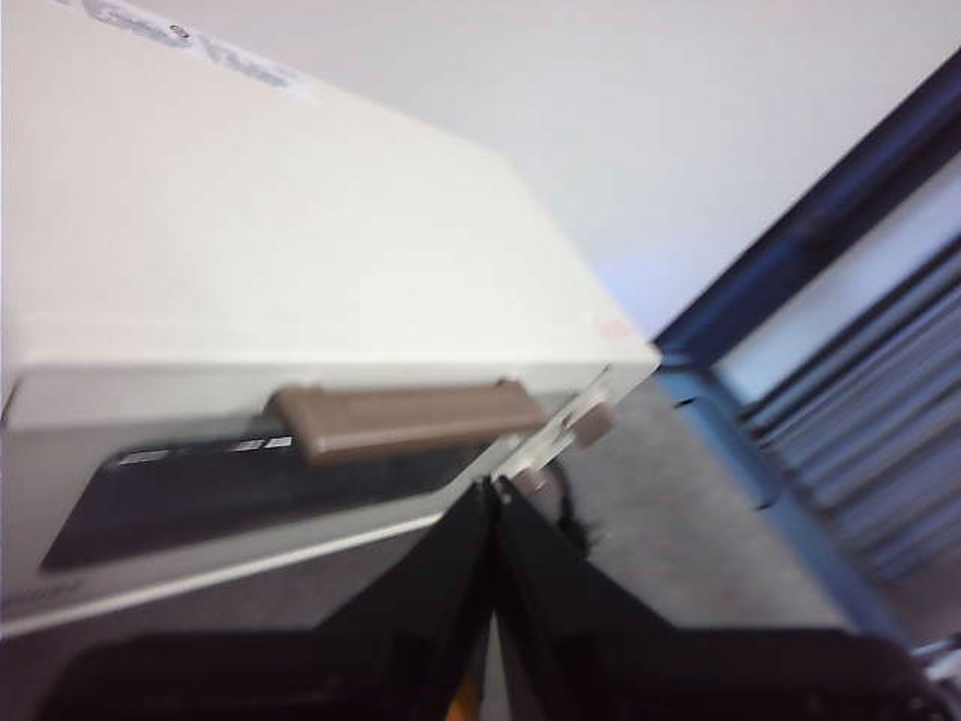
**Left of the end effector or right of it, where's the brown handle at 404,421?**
left

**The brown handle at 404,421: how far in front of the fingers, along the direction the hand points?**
12.6 centimetres

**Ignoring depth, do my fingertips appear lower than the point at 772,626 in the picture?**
no

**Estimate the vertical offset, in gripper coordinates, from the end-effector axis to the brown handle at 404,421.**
down by 4.0 centimetres

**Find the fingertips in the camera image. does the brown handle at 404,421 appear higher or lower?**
higher

